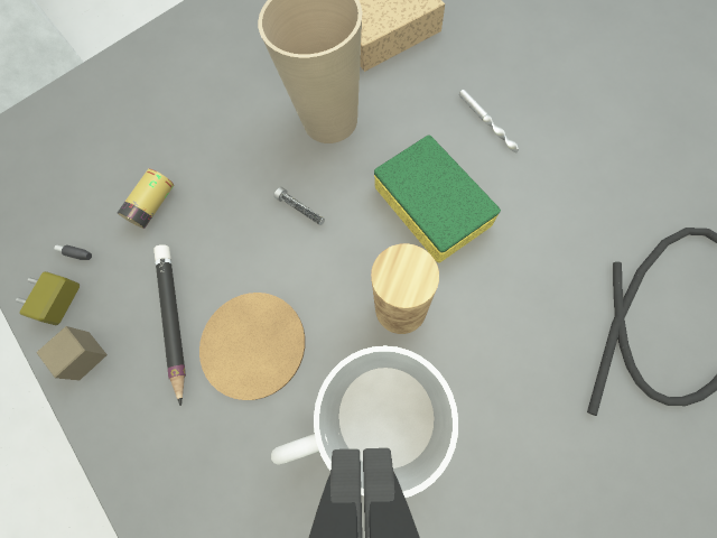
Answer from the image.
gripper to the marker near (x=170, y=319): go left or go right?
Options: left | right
left
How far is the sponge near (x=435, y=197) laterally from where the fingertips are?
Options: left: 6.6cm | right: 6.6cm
right: 6.6cm
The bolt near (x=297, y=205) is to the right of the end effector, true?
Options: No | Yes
No
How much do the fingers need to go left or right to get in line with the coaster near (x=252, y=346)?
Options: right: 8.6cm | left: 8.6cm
left: 8.6cm
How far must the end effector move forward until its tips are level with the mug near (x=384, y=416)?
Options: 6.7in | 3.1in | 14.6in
6.7in
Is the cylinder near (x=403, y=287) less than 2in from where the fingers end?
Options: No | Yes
No
